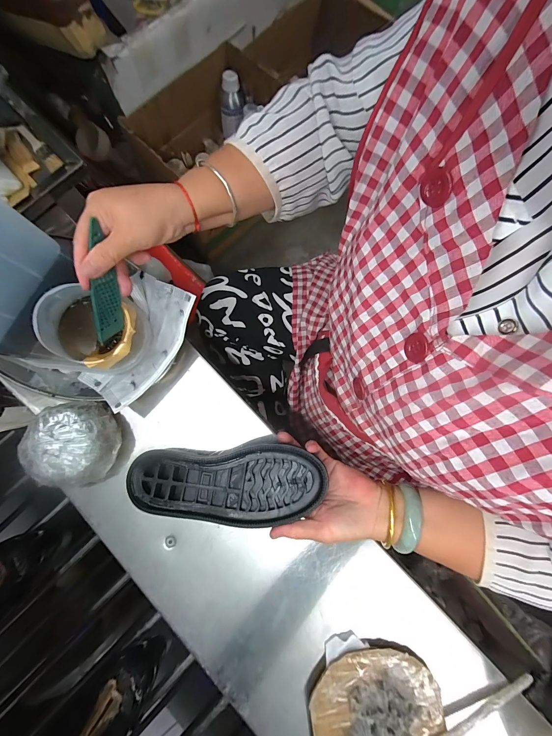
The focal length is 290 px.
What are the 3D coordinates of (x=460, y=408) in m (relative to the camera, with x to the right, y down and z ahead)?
(0.128, 0.028, 0.201)

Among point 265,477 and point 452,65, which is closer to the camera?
point 452,65

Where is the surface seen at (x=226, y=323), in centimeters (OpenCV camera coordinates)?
(-8.2, -7.5, 48.3)

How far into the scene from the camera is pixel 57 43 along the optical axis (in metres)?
0.69

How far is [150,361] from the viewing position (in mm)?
378

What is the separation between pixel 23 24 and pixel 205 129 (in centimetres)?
49.3

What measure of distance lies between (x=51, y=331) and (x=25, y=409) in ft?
0.45

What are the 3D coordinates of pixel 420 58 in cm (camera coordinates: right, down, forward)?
(10.0, -21.3, 20.0)

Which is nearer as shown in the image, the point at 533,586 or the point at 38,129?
the point at 533,586

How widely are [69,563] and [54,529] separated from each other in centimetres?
5.1

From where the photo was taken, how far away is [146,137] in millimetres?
906

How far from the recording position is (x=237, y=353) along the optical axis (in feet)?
1.64

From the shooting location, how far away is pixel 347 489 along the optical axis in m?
0.32

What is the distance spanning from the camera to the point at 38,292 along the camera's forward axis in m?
0.31

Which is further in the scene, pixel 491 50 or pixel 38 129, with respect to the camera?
pixel 38 129

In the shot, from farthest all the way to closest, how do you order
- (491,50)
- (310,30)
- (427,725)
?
(310,30) → (427,725) → (491,50)

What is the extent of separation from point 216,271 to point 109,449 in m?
0.94

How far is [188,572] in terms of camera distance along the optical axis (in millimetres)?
355

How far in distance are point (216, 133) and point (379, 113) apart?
3.670 ft

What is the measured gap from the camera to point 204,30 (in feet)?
2.75

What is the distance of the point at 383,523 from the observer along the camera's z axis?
29.9 centimetres

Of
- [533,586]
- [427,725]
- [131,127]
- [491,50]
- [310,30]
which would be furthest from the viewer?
[310,30]

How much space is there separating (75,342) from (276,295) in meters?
0.29
